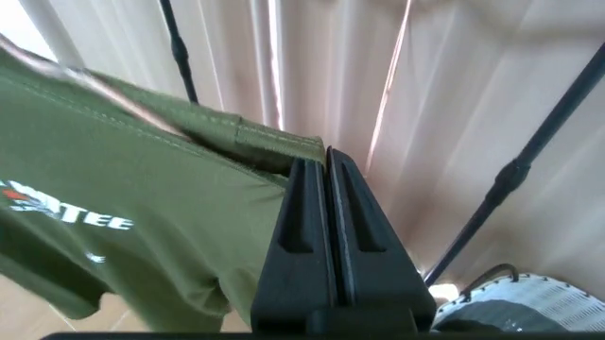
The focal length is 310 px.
Out of pixel (535,38) and pixel (561,183), the one further from the camera is pixel (561,183).
The real-world distance between pixel (386,65) and pixel (391,42) is approximately 53 millimeters.
From pixel (535,38) to pixel (561,183) it is 348 millimeters.
The distance between the lens and pixel (429,114) is 684 millimeters.
Measured from the camera, pixel (391,42) is 600 millimeters away.
